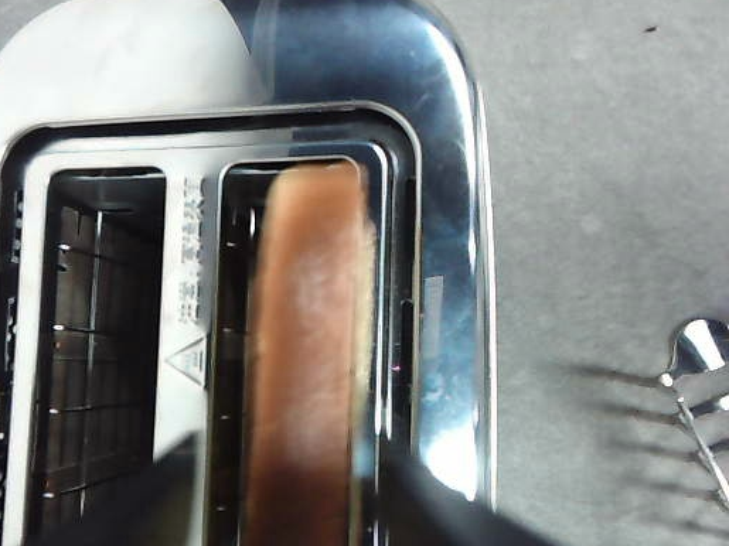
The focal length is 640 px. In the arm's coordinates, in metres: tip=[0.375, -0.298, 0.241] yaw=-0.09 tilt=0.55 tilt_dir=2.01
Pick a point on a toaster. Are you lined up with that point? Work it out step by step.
Toaster: pixel (139, 118)
Spot straight below the gripper: (296, 473)
Gap right in the image ≈ -0.052 m
Gap up in the image ≈ 0.092 m
Image right, in the arm's axes = (cos(yaw), sin(yaw)) = (cos(-0.09), sin(-0.09)) = (0.996, -0.090)
Image up, in the arm's axes = (-sin(yaw), cos(yaw)) = (0.090, 0.996)
Move = gap right · image right + gap up · image up = -0.052 · (0.996, -0.090) + 0.092 · (0.090, 0.996) = (-0.044, 0.096) m
Target = tip + move = (0.375, -0.298) + (-0.044, 0.096) = (0.331, -0.202) m
Length of the move = √((-0.044)² + 0.096²) = 0.106 m
Lined up (within 0.02 m)? 0.106 ≥ 0.02, so no
